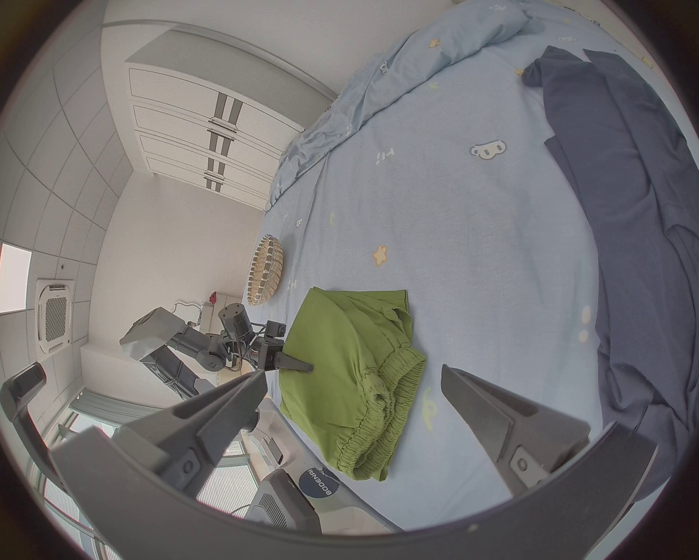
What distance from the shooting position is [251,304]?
0.65m

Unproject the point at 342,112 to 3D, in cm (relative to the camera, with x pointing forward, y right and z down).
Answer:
(51.8, -2.2, -58.1)

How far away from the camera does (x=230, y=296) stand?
301.4 centimetres

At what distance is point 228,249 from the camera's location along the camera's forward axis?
260.8 centimetres

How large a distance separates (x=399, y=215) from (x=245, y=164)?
1859 millimetres

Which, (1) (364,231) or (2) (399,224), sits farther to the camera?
(1) (364,231)

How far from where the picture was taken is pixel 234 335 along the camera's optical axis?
0.33 m

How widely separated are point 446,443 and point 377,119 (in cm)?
70.7

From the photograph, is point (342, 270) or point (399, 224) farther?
point (342, 270)

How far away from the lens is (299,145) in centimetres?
81.8

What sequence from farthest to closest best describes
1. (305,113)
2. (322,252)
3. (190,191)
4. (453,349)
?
(190,191), (305,113), (322,252), (453,349)

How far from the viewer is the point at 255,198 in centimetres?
208.6

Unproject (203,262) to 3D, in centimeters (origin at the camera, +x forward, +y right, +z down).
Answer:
(248.6, -226.1, -29.1)

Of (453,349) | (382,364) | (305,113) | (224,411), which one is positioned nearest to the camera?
(224,411)

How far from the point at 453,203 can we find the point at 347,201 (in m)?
0.27

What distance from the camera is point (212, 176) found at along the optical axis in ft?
5.39

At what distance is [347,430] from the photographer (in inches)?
8.44

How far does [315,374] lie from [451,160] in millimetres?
408

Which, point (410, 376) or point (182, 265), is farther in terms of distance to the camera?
point (182, 265)

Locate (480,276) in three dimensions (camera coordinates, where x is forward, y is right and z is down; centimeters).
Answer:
(18.8, 14.9, -0.5)

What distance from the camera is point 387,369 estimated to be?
0.694 feet

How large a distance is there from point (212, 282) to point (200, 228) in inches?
36.76

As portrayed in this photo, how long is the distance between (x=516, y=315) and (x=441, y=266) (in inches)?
4.22
